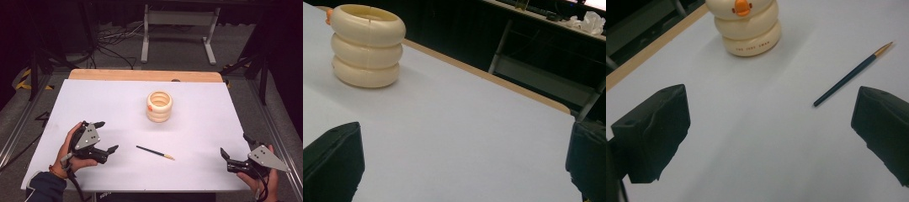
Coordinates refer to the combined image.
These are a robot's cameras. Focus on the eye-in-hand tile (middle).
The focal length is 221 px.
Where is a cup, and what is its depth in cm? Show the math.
Pixel: (367, 46)
Endpoints: (330, 41), (401, 52)
Span in pixels = √((401 − 330)² + (52 − 41)²) = 72 px
Physical span ≈ 9.8 cm
Distance = focal length × physical span / span in pixels = 221 × 9.8 / 72 = 30.1 cm
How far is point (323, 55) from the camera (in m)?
0.39
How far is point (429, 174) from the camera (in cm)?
22.8
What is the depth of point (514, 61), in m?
1.76
